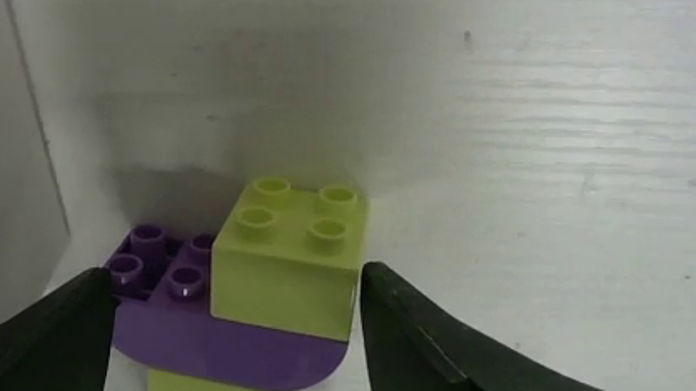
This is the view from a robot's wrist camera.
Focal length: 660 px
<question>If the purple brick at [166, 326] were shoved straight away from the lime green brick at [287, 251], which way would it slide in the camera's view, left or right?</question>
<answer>Left.</answer>
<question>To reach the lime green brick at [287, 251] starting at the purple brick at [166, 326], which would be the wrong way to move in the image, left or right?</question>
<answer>Left.</answer>
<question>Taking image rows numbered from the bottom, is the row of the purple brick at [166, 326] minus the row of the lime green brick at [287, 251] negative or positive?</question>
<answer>Negative.</answer>
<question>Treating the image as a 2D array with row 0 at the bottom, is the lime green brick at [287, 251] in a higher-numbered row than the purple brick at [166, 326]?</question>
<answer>Yes.</answer>
